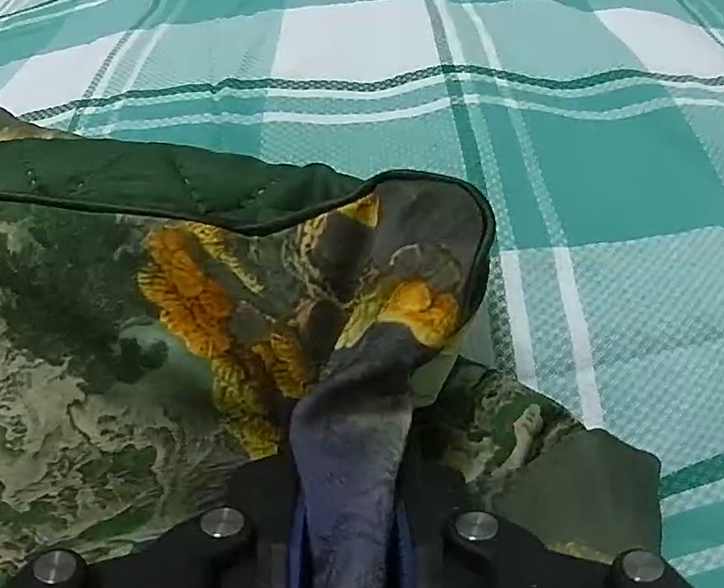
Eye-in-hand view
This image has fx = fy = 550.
Q: Can you tell how far pixel (78, 430) is from the camera in centimeters?
A: Around 11.2 cm.
Q: How far does pixel (454, 317) sit from pixel (509, 364) in centimeters?
A: Around 4.4 cm.
Q: how far away is pixel (173, 254) from the camera in this shot
In centimeters, please.
A: Around 12.2 cm.
Q: What's the z-distance of pixel (423, 189) from the camera in centimeters?
A: Around 11.8 cm.
Q: How far away does pixel (449, 587) sit from the point where this was shot in centimeters?
A: Around 7.0 cm.
Q: Does pixel (454, 317) or pixel (509, 364) sit farther from the camera?
A: Pixel (509, 364).
